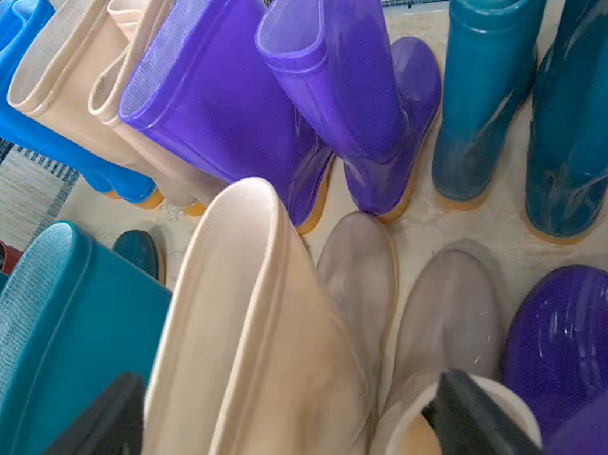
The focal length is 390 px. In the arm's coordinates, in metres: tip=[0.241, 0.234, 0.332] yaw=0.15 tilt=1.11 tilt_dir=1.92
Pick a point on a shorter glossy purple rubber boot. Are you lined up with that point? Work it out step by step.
Shorter glossy purple rubber boot: pixel (361, 83)
Where the gripper would land, going straight down: (356, 424)
Error right in the picture ≈ 0.011 m
Error up in the picture ≈ 0.220 m
Picture right, in the arm's axes = (cos(yaw), sin(yaw)) = (cos(0.15), sin(0.15)) = (0.989, 0.149)
Picture up, in the arm's axes = (-sin(yaw), cos(yaw)) = (-0.149, 0.989)
Move = error right × picture right + error up × picture up = 0.011 × (0.989, 0.149) + 0.220 × (-0.149, 0.989) = (-0.022, 0.219) m
New position = tip + move = (0.241, 0.234) + (-0.022, 0.219) = (0.219, 0.453) m
Length of the move = √((-0.022)² + 0.219²) = 0.220 m
Lined up (within 0.02 m)? 0.220 ≥ 0.02, so no
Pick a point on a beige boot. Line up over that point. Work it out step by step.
Beige boot: pixel (259, 396)
Where the gripper would land, going straight down: (356, 424)
Error right in the picture ≈ -0.042 m
Error up in the picture ≈ 0.011 m
Picture right, in the arm's axes = (cos(yaw), sin(yaw)) = (cos(0.15), sin(0.15)) = (0.989, 0.149)
Picture up, in the arm's axes = (-sin(yaw), cos(yaw)) = (-0.149, 0.989)
Move = error right × picture right + error up × picture up = -0.042 × (0.989, 0.149) + 0.011 × (-0.149, 0.989) = (-0.043, 0.005) m
New position = tip + move = (0.241, 0.234) + (-0.043, 0.005) = (0.198, 0.239) m
Length of the move = √((-0.043)² + 0.005²) = 0.043 m
Lined up to begin with (within 0.02 m)? 0.043 ≥ 0.02, so no
